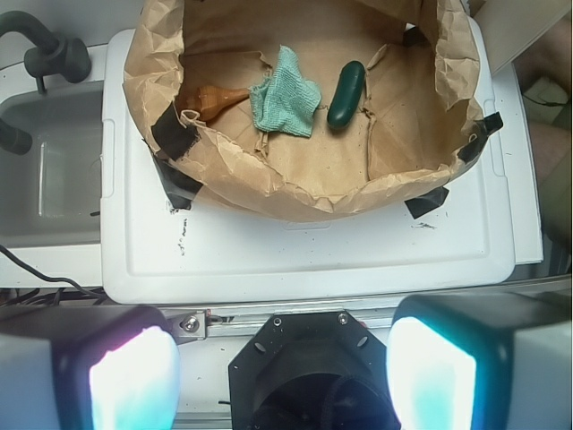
Q1. Pixel x=467, y=161 closer than pixel x=439, y=145? (yes/no)
A1. Yes.

Q2. Point to the plastic pickle, then give the depth in inches.
A2. x=347, y=94, 10.9 inches

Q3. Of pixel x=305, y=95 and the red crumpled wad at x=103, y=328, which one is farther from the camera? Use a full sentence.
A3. I don't see any red crumpled wad in this image.

Q4. Give a pixel on a brown paper-lined bin, and its distance along the optical axis in inches.
A4. x=295, y=193, 6.3 inches

Q5. the grey sink at x=45, y=170 or pixel x=397, y=185 nearer to camera
Use a full sentence.
A5. Looking at the grey sink at x=45, y=170 and pixel x=397, y=185, what sits nearer the lens is pixel x=397, y=185.

